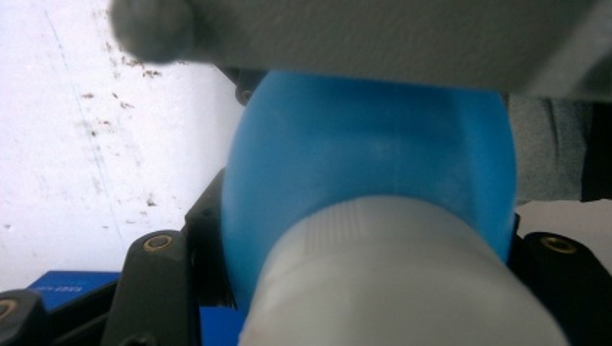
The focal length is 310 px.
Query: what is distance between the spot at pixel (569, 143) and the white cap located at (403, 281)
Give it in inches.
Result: ~15.8 inches
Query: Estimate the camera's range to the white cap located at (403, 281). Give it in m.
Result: Roughly 0.053 metres.
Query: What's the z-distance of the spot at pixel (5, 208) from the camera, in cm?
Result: Its depth is about 30.1 centimetres.
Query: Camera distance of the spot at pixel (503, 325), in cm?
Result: 5.2 centimetres or so.
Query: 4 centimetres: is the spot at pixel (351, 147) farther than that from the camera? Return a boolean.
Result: true
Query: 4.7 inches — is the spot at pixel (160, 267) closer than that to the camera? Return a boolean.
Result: true
